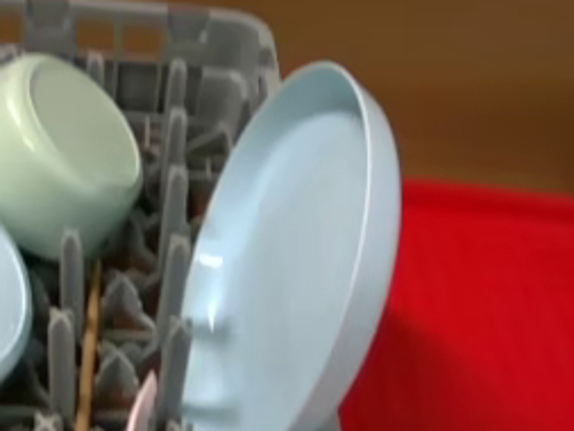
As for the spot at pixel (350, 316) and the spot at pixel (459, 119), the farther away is the spot at pixel (459, 119).
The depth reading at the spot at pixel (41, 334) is 390 mm.
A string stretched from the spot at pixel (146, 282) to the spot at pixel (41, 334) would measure 68 mm.
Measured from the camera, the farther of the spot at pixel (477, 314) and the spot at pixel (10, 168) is the spot at pixel (477, 314).
